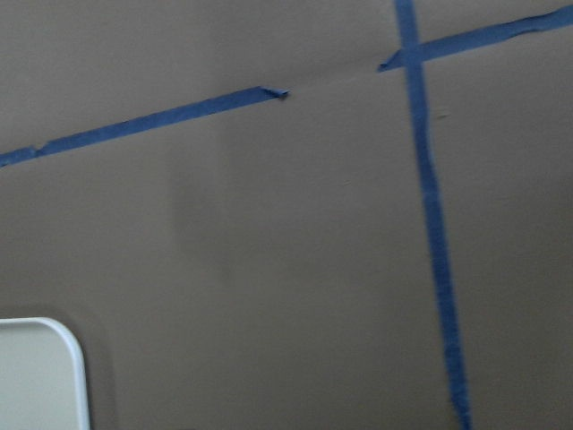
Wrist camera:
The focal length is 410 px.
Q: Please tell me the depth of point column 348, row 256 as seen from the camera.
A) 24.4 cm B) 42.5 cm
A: A) 24.4 cm
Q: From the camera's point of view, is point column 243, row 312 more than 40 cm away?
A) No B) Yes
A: A) No
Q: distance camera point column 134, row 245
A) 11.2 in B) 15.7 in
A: A) 11.2 in
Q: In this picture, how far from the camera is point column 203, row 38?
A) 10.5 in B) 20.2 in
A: A) 10.5 in
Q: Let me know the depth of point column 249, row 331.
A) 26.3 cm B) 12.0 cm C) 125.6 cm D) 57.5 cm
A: A) 26.3 cm
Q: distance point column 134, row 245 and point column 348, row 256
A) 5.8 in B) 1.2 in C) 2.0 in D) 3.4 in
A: A) 5.8 in
